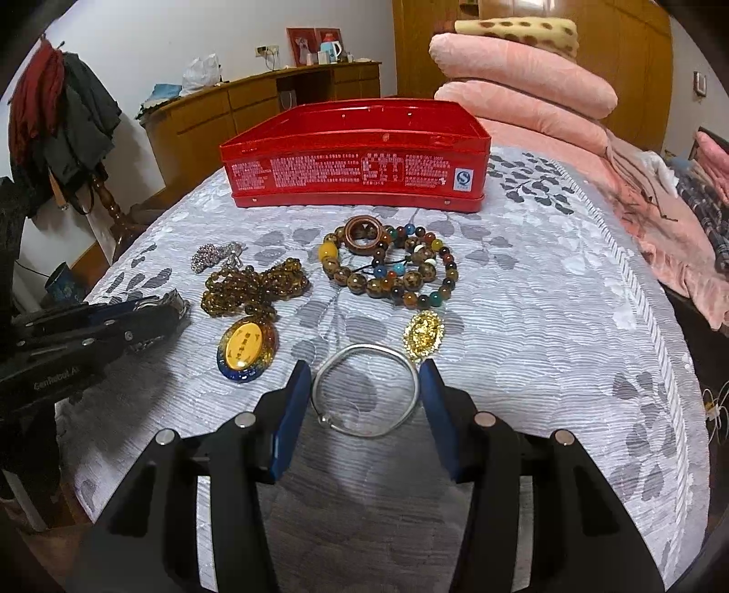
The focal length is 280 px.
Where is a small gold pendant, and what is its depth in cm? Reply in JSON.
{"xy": [424, 335], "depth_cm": 13.8}
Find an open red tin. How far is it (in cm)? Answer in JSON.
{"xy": [356, 174], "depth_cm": 21.4}
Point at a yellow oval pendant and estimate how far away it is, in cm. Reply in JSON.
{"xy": [246, 349], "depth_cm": 13.4}
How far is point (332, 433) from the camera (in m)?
0.111
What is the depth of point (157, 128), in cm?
104.0
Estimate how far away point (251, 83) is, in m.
1.208
